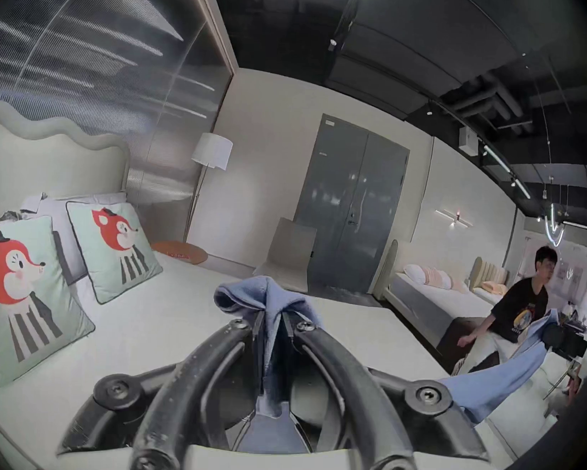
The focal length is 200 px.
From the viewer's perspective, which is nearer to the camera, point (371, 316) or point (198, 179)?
point (371, 316)

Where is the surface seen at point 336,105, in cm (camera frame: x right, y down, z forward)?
(64.1, -181.2, 245.6)

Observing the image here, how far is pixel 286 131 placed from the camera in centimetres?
247.7

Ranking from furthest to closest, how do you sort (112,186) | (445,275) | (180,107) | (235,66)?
(445,275)
(235,66)
(180,107)
(112,186)

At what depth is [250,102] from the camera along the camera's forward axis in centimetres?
235.6

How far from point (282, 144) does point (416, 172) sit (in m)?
2.106

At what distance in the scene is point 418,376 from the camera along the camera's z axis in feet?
2.058

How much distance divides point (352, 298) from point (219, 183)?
2416mm

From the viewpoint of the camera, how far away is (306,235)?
1891 mm

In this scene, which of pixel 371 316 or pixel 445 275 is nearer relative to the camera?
pixel 371 316

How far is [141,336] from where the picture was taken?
0.465m

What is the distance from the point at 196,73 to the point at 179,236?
1880 mm

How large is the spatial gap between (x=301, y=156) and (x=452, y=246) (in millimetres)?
3102

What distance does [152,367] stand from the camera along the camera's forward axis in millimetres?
385

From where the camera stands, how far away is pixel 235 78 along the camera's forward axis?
225.9 cm

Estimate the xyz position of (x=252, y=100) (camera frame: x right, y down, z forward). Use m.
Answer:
(-0.533, -1.849, 2.354)

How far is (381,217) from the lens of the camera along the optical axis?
2.813m
